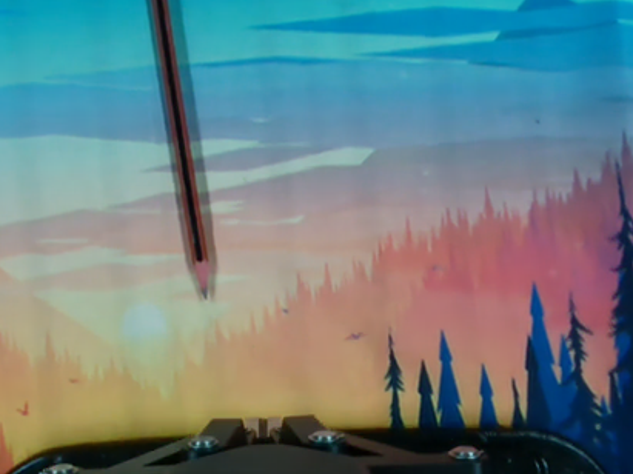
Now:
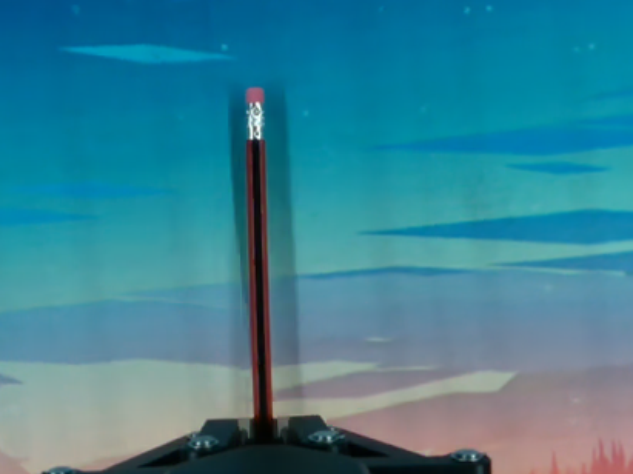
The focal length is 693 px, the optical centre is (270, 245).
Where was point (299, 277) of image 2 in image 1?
[193, 66]
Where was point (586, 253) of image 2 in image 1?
[435, 45]
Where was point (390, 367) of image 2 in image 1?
[271, 143]
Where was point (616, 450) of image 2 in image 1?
[461, 216]
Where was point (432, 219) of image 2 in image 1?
[307, 16]
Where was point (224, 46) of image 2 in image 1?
out of view
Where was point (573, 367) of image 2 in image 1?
[425, 143]
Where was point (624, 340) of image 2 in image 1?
[468, 121]
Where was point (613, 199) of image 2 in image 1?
[458, 0]
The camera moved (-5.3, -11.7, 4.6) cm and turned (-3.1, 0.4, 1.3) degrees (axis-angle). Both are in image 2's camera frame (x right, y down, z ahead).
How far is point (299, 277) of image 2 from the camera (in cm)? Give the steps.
In image 1: (193, 66)
Lens distortion: small
Without the rotation = (193, 66) rotated by (3.1, -0.4, -1.3) degrees = (182, 27)
Disparity in y = 27 - 277 = -250 px
Pixels from centre = 27 - 245 = -218 px
Depth = (focal length * move down - pixels from centre * move ahead) / disparity = (693 * (-11.7) - (-218) * 4.6) / (-250) = (-8108.1 - (-1002.8)) / (-250) = -7105.3 / (-250) = 28.4 cm
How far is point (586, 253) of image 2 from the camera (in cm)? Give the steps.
In image 1: (435, 45)
Lens distortion: small
Without the rotation = (435, 45) rotated by (3.1, -0.4, -1.3) degrees = (428, 0)
Disparity in y = 0 - 253 = -253 px
Pixels from centre = 0 - 245 = -245 px
Depth = (focal length * move down - pixels from centre * move ahead) / disparity = (693 * (-11.7) - (-245) * 4.6) / (-253) = (-8108.1 - (-1127)) / (-253) = -6981.1 / (-253) = 27.6 cm
